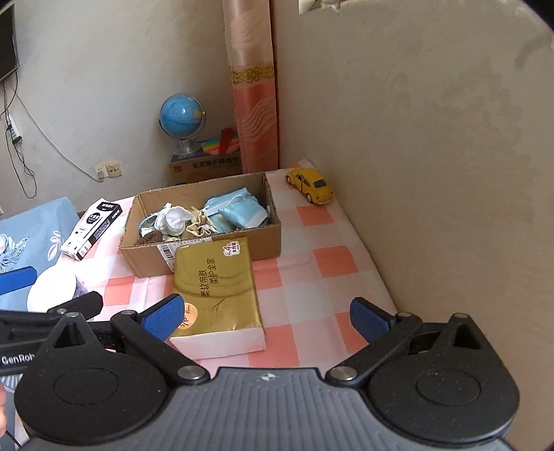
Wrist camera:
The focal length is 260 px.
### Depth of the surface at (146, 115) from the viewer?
108.4 centimetres

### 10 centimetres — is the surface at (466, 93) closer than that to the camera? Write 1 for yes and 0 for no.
0

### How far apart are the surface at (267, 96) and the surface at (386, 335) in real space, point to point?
89.3 centimetres

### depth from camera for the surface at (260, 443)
3.6 centimetres

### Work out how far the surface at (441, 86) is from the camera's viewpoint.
16.4 centimetres

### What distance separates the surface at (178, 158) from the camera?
108.8 centimetres

